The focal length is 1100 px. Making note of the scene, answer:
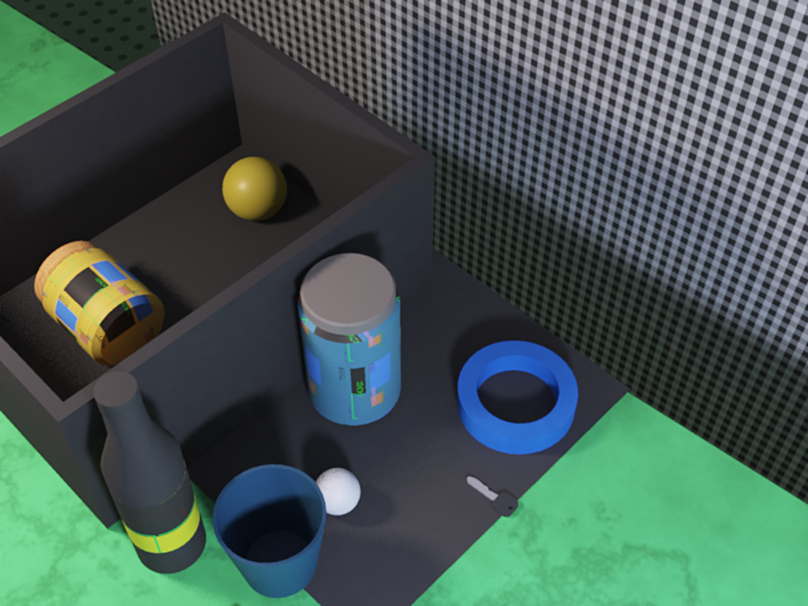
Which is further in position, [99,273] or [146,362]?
[99,273]

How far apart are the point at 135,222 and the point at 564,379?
0.49 m

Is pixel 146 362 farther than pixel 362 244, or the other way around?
pixel 362 244

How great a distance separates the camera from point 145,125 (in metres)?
1.12

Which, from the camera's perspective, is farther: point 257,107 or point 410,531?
point 257,107

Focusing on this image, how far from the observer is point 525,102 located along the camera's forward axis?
4.487 feet

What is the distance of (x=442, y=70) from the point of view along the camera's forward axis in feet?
4.71

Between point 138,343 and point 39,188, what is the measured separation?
181 millimetres

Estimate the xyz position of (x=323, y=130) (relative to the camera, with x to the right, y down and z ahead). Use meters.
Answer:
(-0.079, -0.170, 1.089)

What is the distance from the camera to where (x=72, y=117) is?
104.3 centimetres

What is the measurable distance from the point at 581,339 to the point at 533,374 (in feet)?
1.86

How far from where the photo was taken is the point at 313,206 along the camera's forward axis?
1185mm

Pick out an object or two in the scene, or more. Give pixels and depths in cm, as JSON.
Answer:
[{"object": "bottle", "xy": [147, 479], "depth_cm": 81.2}, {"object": "jar", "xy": [99, 302], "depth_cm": 100.1}]

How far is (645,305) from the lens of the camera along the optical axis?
145.8 centimetres

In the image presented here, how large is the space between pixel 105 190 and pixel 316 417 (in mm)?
334

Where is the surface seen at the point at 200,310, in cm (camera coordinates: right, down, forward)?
(-16.3, 0.6, 88.3)

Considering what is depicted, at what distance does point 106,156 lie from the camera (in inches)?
43.45

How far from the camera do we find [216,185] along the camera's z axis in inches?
47.46
